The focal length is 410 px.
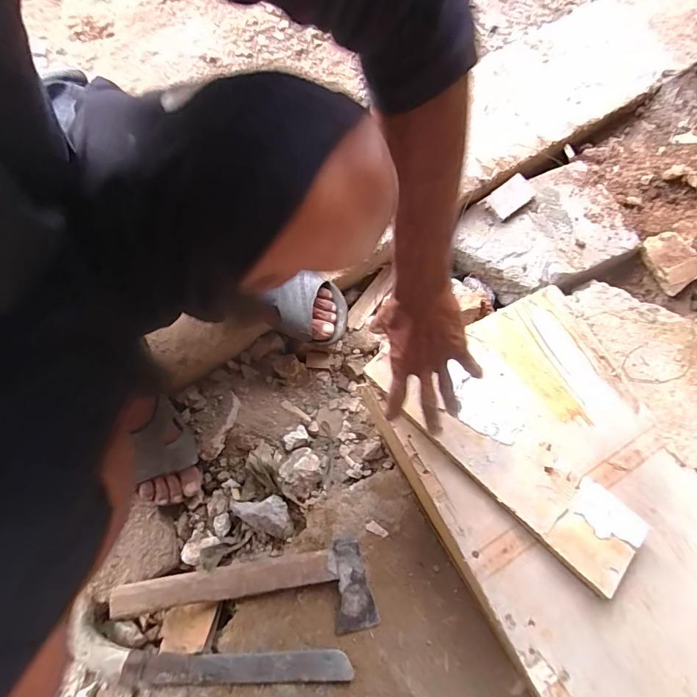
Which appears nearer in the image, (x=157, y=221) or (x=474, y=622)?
(x=157, y=221)

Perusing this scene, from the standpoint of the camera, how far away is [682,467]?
0.582m

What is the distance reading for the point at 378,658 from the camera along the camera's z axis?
0.545 meters

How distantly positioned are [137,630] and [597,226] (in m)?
0.927

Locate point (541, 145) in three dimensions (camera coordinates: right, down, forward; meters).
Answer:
(0.356, -0.375, 0.727)

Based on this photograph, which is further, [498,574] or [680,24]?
[680,24]

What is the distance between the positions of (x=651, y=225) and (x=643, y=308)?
16.7 cm

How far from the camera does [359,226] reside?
0.667ft

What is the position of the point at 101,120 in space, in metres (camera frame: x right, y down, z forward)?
(-0.158, -0.147, 0.258)

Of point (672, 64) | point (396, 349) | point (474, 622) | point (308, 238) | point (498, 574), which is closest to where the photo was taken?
point (308, 238)

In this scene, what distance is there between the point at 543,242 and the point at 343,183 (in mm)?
622

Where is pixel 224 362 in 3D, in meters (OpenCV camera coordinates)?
(-0.196, 0.019, 0.664)

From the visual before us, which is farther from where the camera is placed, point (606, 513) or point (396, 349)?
point (606, 513)

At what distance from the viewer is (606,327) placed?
2.169 feet

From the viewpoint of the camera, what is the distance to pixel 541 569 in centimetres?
50.9

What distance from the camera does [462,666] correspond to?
54.2 cm

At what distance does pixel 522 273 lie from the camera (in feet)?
2.257

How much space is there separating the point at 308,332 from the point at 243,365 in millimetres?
144

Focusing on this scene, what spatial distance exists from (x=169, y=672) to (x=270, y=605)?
133 mm

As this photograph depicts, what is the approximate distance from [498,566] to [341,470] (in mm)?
240

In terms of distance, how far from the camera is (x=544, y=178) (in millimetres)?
729

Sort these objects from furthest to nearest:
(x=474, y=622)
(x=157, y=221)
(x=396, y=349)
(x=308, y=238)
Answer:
(x=474, y=622)
(x=396, y=349)
(x=157, y=221)
(x=308, y=238)

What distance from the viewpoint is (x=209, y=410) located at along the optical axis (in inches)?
25.45
